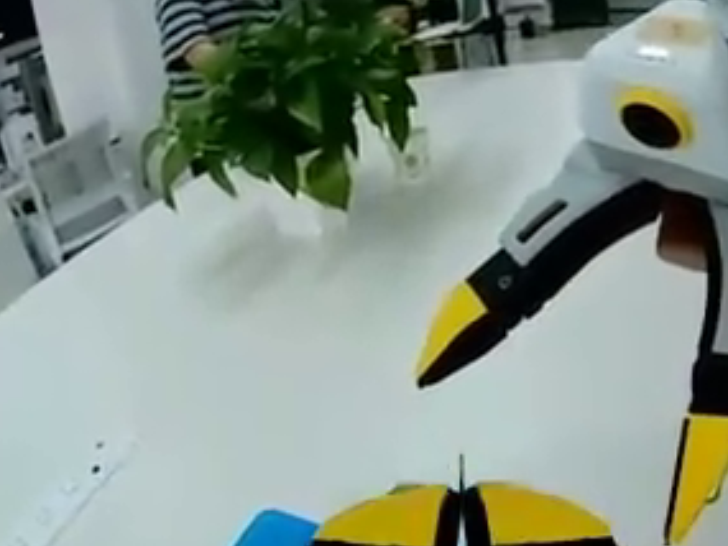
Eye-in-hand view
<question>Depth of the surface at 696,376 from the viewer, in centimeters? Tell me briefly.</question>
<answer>The surface at 696,376 lies at roughly 16.0 cm from the camera.</answer>
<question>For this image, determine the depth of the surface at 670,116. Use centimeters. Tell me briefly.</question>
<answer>The range from the camera to the surface at 670,116 is 14.6 cm.</answer>
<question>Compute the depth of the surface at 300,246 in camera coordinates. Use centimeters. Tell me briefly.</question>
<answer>The estimated depth of the surface at 300,246 from the camera is 76.1 cm.</answer>
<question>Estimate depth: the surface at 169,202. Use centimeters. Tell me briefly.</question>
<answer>From the viewpoint of this photo, the surface at 169,202 is 65.2 cm away.</answer>
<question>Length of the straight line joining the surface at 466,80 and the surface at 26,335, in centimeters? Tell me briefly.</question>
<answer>As the crow flies, the surface at 466,80 to the surface at 26,335 is 138.5 cm.</answer>
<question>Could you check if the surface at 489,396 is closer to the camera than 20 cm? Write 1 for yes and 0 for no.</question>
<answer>0</answer>
